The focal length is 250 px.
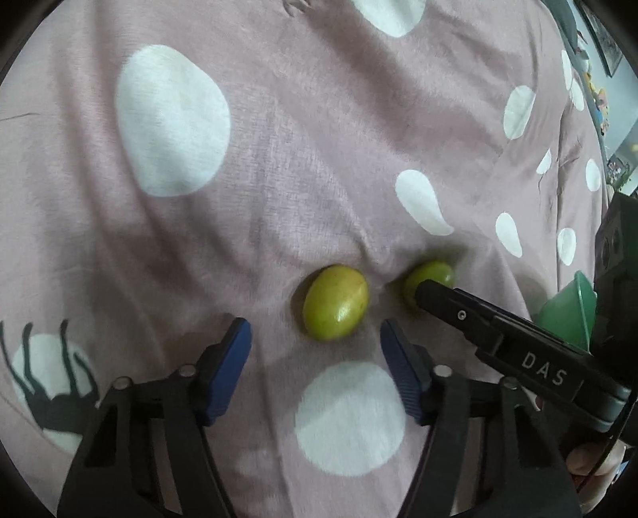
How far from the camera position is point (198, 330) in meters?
0.114

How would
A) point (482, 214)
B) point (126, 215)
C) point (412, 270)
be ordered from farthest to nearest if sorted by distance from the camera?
point (482, 214) → point (412, 270) → point (126, 215)

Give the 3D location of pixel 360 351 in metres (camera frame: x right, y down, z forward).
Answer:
(0.025, 0.055, 0.140)

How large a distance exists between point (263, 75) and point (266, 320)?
13.9 centimetres

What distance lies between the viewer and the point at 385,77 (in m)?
0.124

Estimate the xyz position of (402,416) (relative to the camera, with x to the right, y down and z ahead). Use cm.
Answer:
(5.1, 9.6, 12.2)

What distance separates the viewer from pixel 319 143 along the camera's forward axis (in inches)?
5.15

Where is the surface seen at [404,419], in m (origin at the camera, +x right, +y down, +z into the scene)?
(0.053, 0.099, 0.121)

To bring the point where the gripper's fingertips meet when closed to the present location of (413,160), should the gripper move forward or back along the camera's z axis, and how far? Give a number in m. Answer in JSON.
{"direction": "forward", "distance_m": 0.057}

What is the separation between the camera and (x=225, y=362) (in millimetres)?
83

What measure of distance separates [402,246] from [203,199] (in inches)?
4.74

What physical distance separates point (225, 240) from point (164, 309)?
1.86 inches

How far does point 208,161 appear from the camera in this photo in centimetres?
9.5

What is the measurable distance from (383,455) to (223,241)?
149 millimetres

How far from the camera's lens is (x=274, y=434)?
102mm

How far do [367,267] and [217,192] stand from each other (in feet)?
0.306

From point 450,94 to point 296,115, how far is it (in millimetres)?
127

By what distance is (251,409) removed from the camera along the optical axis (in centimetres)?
10.6

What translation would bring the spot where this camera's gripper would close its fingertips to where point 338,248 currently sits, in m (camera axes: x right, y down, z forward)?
(0.011, -0.041, 0.004)

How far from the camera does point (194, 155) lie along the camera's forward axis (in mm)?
91

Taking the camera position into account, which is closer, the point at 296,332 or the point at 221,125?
the point at 221,125

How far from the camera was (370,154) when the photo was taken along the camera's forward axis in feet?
0.538

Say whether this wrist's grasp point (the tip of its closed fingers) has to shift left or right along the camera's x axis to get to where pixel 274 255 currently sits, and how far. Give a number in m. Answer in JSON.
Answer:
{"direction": "left", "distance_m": 0.023}

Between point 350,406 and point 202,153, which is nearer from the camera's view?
point 202,153

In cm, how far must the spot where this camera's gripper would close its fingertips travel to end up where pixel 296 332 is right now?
1.5

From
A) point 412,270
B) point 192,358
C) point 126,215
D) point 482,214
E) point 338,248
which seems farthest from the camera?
point 482,214
